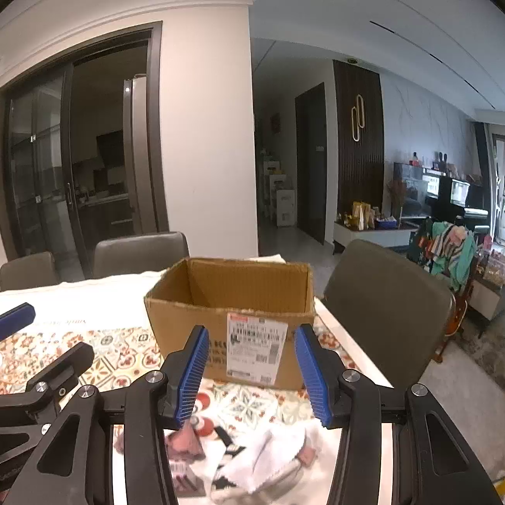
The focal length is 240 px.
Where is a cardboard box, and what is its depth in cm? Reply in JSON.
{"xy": [244, 302], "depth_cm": 44.2}
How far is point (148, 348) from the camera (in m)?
0.425
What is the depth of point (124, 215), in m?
3.124
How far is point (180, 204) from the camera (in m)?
1.446
